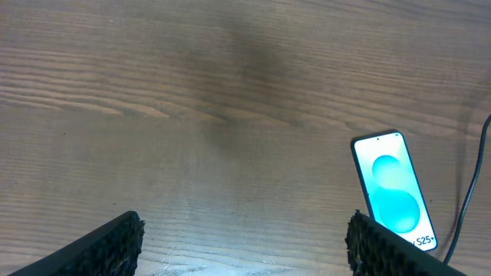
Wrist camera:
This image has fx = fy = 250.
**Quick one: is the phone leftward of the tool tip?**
no

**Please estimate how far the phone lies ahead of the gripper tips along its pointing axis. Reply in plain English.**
Roughly 18.3 cm.

